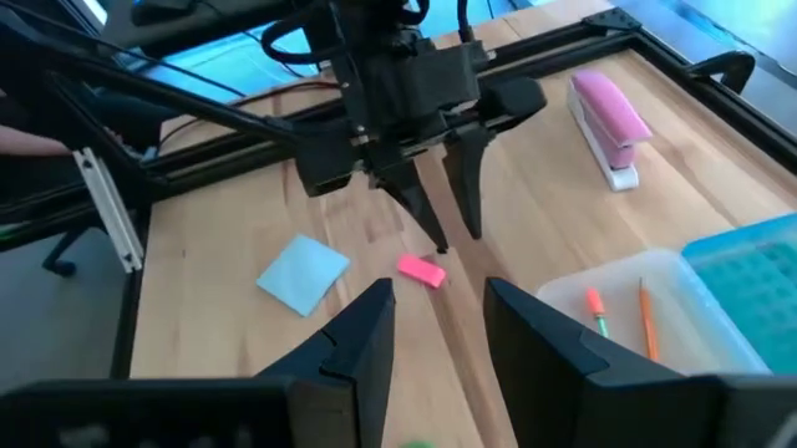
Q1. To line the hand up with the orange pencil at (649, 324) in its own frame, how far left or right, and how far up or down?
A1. 20.3 centimeters to the right and 14.9 centimeters down

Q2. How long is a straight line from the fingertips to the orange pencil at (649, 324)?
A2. 32.5 centimeters

